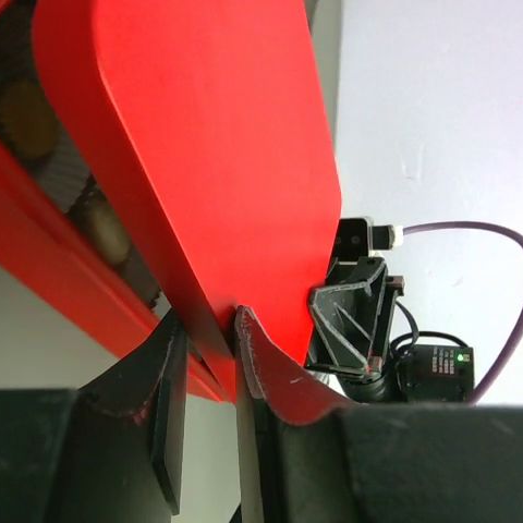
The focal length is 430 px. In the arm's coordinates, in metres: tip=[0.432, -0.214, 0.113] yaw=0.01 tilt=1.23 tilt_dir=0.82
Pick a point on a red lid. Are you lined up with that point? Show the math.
Red lid: at (213, 163)
Spot straight below the gripper: (102, 303)
Gap right in the image ≈ -0.014 m (as if seen from straight overhead; perspective puts the point's pixel right of the landing spot)
Gap up in the image ≈ 0.050 m
Image right, in the arm's axes = (cos(yaw), sin(yaw)) = (cos(0.01), sin(0.01)) = (1.000, 0.010)
Image up, in the arm's axes = (-sin(yaw), cos(yaw)) = (-0.010, 1.000)
Move = gap right × image right + gap up × image up = -0.014 × (1.000, 0.010) + 0.050 × (-0.010, 1.000) = (-0.015, 0.050) m
New position = tip + move = (0.432, -0.214) + (-0.015, 0.050) = (0.417, -0.164) m
Distance to move = √((-0.015)² + 0.050²) = 0.052 m
Lined up (within 0.02 m)? 0.052 ≥ 0.02, so no
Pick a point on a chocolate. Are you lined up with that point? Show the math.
Chocolate: at (27, 114)
Spot straight below the gripper: (102, 303)
Gap right in the image ≈ -0.015 m
Gap up in the image ≈ 0.073 m
Image right, in the arm's axes = (cos(yaw), sin(yaw)) = (cos(0.01), sin(0.01)) = (1.000, 0.010)
Image up, in the arm's axes = (-sin(yaw), cos(yaw)) = (-0.010, 1.000)
Move = gap right × image right + gap up × image up = -0.015 × (1.000, 0.010) + 0.073 × (-0.010, 1.000) = (-0.016, 0.073) m
New position = tip + move = (0.432, -0.214) + (-0.016, 0.073) = (0.416, -0.141) m
Distance to move = √((-0.016)² + 0.073²) = 0.075 m
Lined up (within 0.02 m)? 0.075 ≥ 0.02, so no
